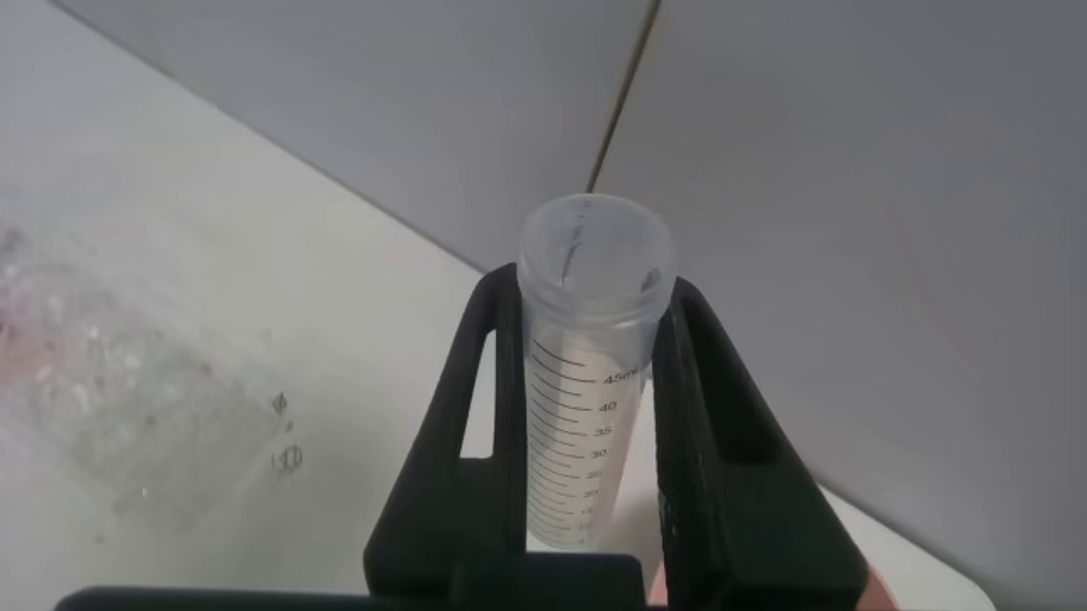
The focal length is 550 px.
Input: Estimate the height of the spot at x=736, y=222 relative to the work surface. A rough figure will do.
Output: about 7 in
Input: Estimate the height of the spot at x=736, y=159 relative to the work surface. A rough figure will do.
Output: about 8 in
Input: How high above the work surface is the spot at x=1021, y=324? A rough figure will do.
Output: about 8 in
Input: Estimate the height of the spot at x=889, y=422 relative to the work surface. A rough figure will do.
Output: about 4 in
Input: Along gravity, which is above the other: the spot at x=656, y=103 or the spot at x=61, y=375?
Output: the spot at x=656, y=103
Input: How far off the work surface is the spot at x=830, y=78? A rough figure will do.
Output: about 10 in
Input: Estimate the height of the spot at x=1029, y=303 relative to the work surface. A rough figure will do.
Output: about 8 in
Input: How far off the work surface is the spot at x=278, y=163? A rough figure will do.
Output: about 0 in
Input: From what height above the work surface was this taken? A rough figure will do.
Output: about 15 in
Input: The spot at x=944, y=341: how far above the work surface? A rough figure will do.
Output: about 7 in
